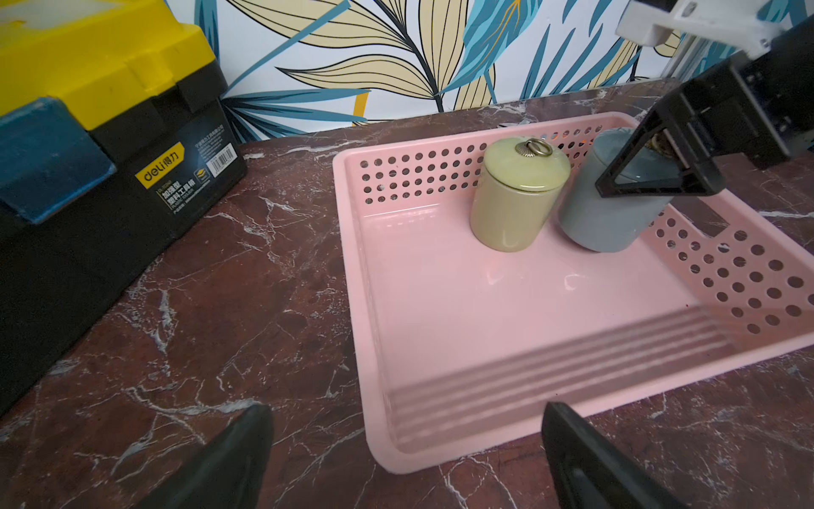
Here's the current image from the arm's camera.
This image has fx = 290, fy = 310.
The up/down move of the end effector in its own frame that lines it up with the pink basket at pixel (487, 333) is 92 mm down.
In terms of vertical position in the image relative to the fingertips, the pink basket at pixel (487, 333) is further up.
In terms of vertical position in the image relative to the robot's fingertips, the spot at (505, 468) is further down.
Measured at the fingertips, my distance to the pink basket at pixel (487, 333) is 184 mm.
